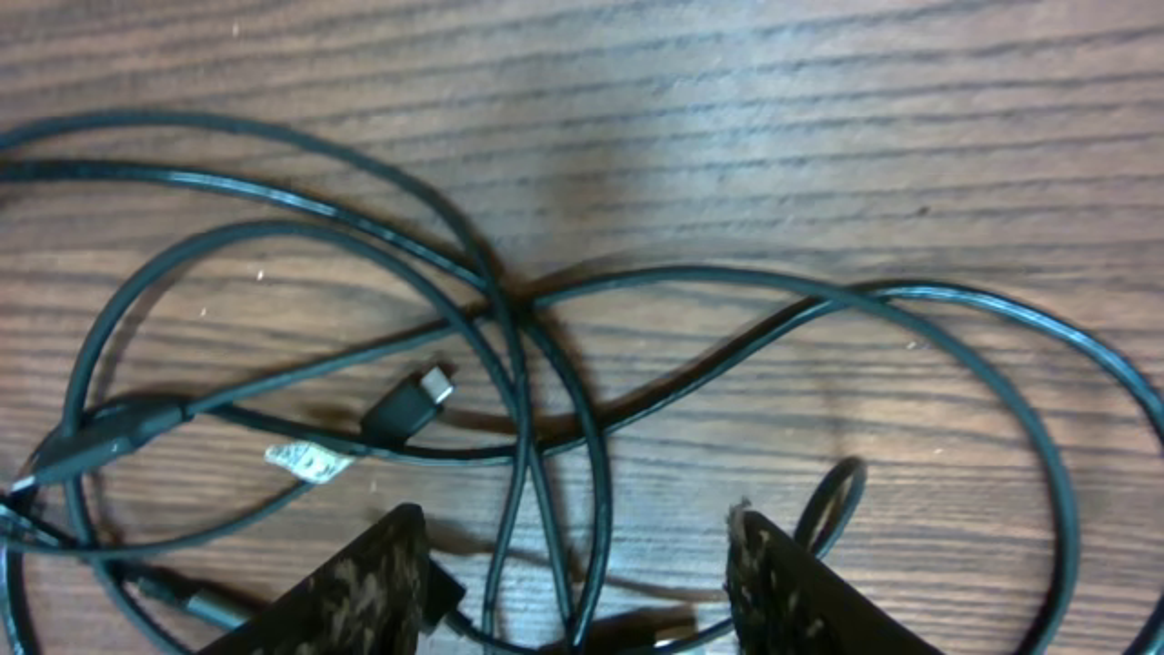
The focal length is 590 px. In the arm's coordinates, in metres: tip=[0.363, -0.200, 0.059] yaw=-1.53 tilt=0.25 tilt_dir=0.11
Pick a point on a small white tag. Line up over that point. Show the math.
Small white tag: pixel (313, 463)
Spot straight below the gripper: (584, 411)
Gap right in the picture ≈ -0.074 m
Gap up in the picture ≈ -0.016 m
Picture right, in the arm's axes = (cos(yaw), sin(yaw)) = (cos(-1.53), sin(-1.53)) = (0.041, -0.999)
Picture up, in the arm's axes = (-sin(yaw), cos(yaw)) = (0.999, 0.041)
Move = gap right · picture right + gap up · picture up = -0.074 · (0.041, -0.999) + (-0.016) · (0.999, 0.041) = (-0.019, 0.073) m
New position = tip + move = (0.363, -0.200) + (-0.019, 0.073) = (0.344, -0.127) m
Length of the move = √((-0.019)² + 0.073²) = 0.075 m
Already lined up (within 0.02 m)? 0.075 ≥ 0.02, so no
